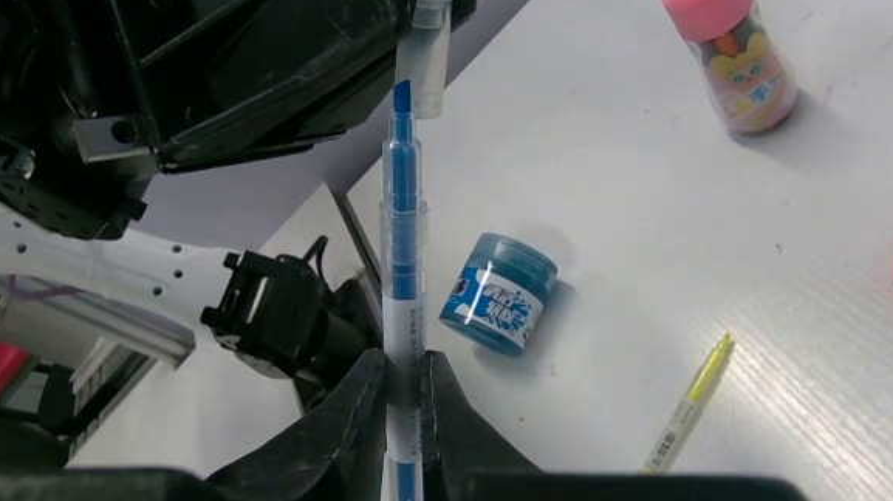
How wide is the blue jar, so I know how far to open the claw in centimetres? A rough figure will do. ~6 centimetres.
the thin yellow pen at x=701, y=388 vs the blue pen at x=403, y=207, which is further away The thin yellow pen.
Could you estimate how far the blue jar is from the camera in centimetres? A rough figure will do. ~41 centimetres.
